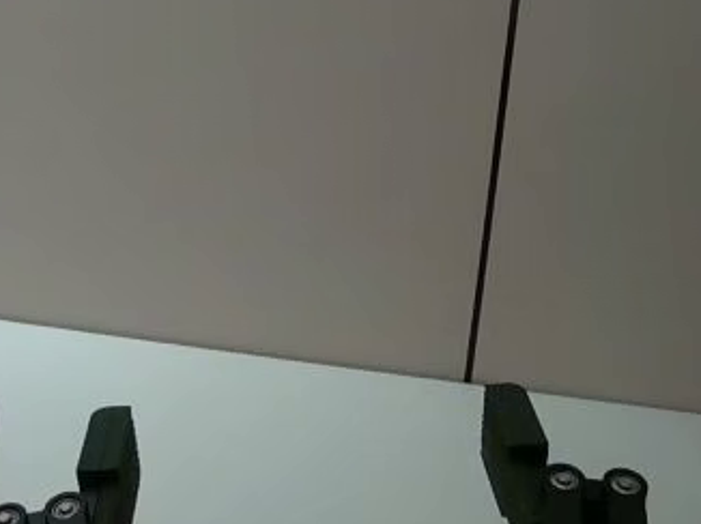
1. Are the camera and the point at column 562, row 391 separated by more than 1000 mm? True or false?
false
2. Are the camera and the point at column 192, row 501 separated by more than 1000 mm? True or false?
false
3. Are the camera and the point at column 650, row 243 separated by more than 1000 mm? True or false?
false
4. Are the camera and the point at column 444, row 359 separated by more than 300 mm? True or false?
true
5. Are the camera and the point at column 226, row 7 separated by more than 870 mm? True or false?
false
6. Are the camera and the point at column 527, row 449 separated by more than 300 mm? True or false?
false
